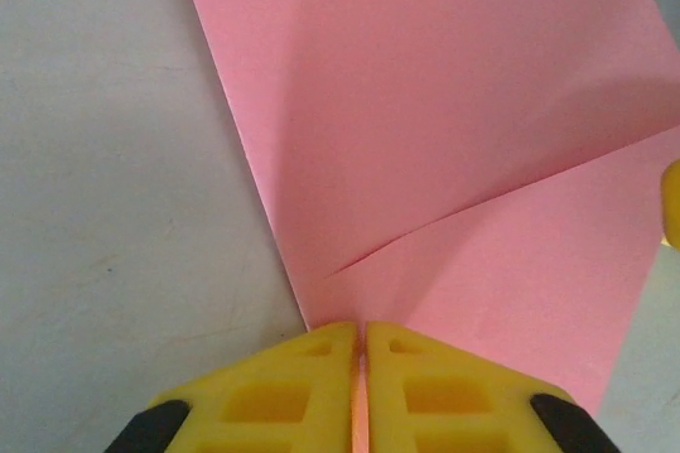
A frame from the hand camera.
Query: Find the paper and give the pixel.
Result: column 451, row 75
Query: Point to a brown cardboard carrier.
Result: This image doesn't seem to have a brown cardboard carrier in it.
